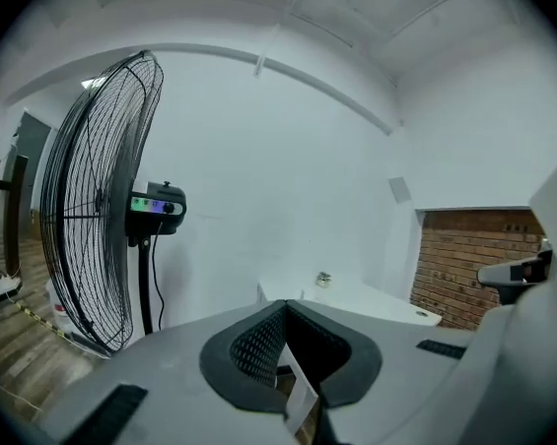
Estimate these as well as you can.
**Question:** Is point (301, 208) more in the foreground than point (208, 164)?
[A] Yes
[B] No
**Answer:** [B] No

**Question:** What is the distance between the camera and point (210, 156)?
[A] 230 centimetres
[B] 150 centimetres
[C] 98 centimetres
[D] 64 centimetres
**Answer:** [D] 64 centimetres

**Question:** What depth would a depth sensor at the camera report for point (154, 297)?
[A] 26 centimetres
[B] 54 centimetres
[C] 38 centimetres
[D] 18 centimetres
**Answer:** [B] 54 centimetres

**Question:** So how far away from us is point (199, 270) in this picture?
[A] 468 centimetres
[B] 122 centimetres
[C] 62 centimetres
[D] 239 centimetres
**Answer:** [C] 62 centimetres

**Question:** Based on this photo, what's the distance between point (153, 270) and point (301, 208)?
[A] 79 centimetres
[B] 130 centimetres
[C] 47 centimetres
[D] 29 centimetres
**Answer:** [A] 79 centimetres

